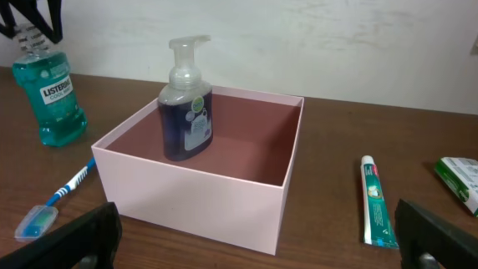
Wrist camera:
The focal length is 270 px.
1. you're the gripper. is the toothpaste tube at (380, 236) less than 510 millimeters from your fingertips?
Yes.
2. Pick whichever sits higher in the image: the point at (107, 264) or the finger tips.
The finger tips.
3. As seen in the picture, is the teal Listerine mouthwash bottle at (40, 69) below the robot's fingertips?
No.
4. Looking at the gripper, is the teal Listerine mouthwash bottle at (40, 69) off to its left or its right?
left
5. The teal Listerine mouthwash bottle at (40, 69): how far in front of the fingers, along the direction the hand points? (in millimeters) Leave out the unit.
283
